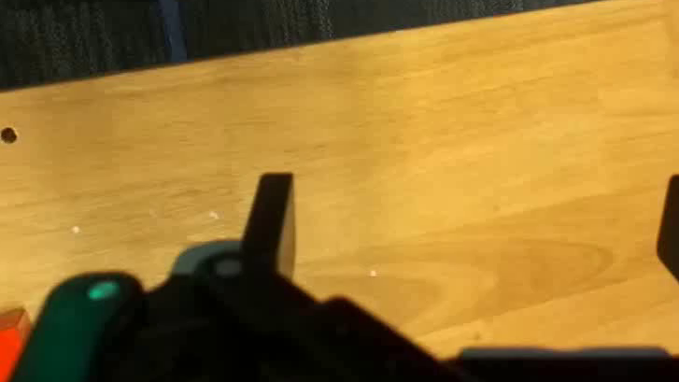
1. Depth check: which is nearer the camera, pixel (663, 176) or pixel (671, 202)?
pixel (671, 202)
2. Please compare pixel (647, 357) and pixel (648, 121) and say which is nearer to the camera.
pixel (647, 357)
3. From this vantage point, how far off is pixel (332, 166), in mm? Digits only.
464
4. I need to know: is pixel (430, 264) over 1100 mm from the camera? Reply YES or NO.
NO
